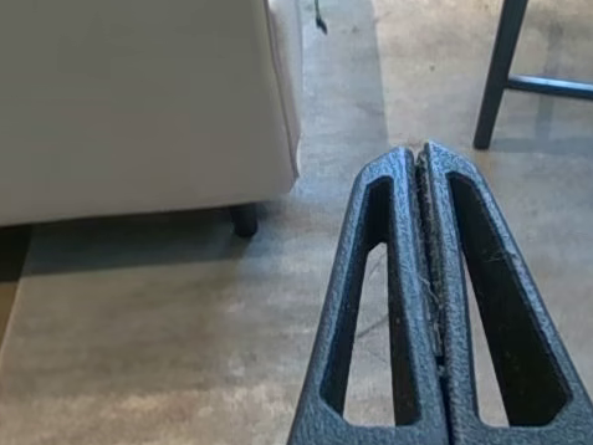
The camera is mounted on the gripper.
What's the range from the camera to point <223, 425>? 102.3 centimetres
What's the length of the vector from point <337, 175> to point <133, 318>? 37.8 centimetres
Point <337, 175>: less than 300 centimetres from camera? Return a boolean. true
If I'm looking through this camera, how far away is point <221, 128>? 96.7 centimetres
Quick one: how much further out is point <583, 103> than point <205, 392>? 24.8 centimetres
Guess how far point <133, 326> is from the lens. 113.5 centimetres
How far away does point <133, 318> sit from the point where this was shot? 114.4 centimetres
